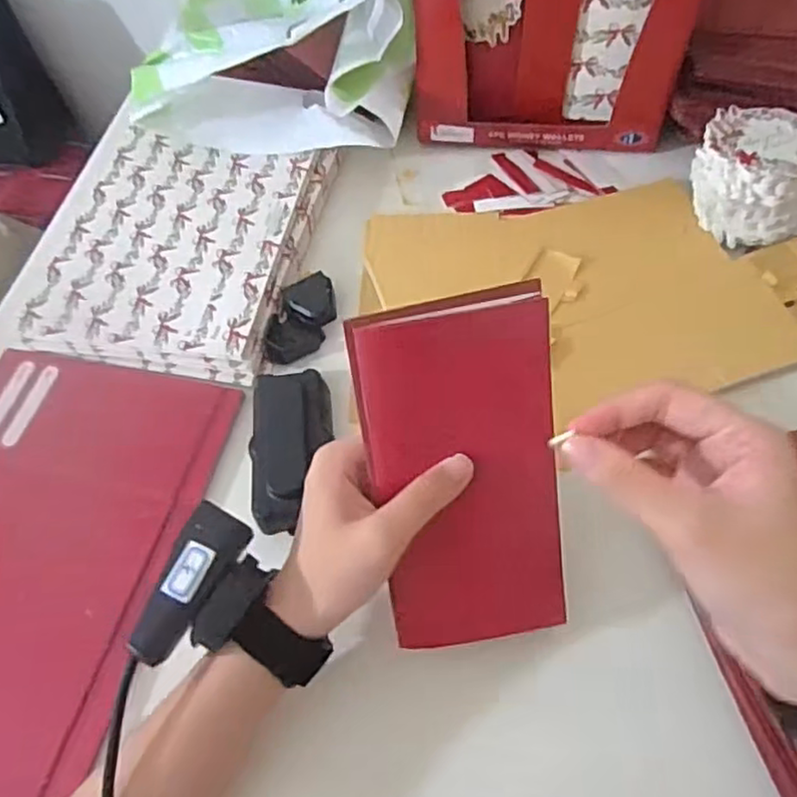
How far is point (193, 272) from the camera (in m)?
0.504
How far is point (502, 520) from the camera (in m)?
0.303
